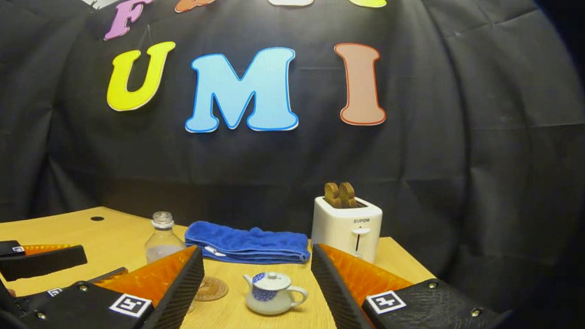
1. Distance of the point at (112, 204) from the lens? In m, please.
0.665 meters
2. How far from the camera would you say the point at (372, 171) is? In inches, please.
26.0 inches
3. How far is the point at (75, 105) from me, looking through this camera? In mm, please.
583 millimeters
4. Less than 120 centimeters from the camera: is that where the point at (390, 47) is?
yep
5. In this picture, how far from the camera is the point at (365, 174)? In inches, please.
26.1 inches
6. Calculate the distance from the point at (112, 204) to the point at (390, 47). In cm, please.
127.1 centimeters
